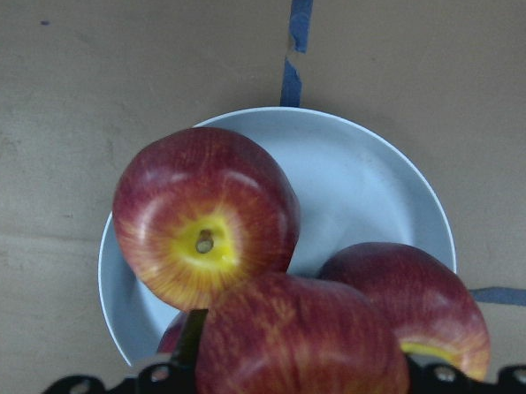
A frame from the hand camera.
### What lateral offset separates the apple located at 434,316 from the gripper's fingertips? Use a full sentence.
Laterally, the apple located at 434,316 lies away from the gripper tips by 6.2 cm to the right.

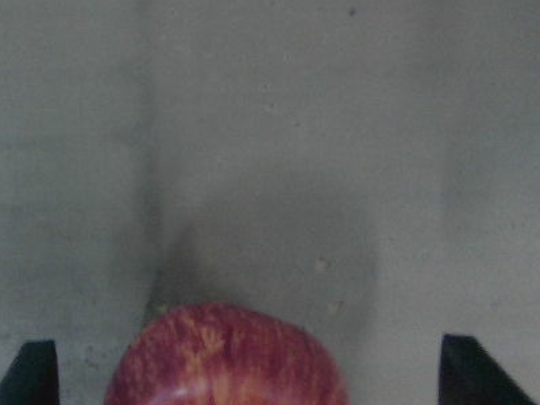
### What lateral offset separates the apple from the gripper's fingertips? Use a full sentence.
Laterally, the apple lies away from the gripper tips by 0.7 cm to the left.

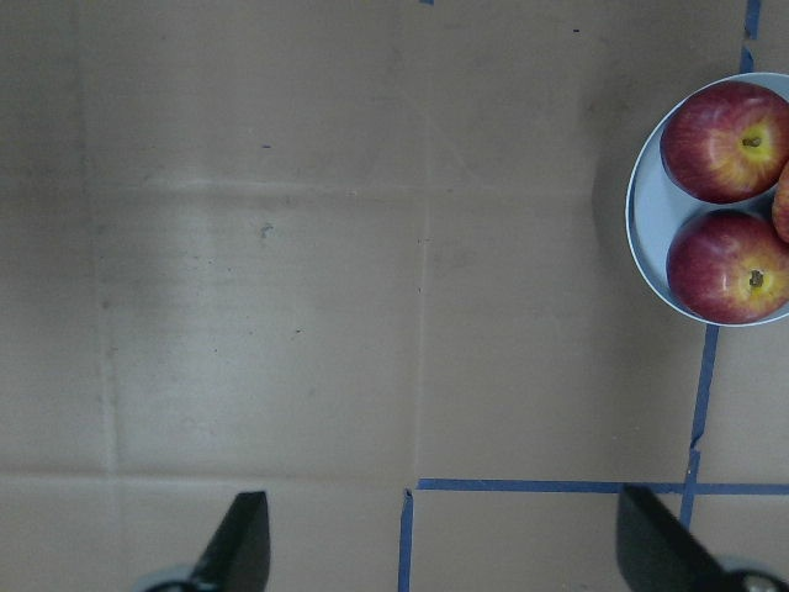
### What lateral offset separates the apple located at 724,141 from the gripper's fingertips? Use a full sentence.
Laterally, the apple located at 724,141 lies away from the gripper tips by 19.2 cm to the right.

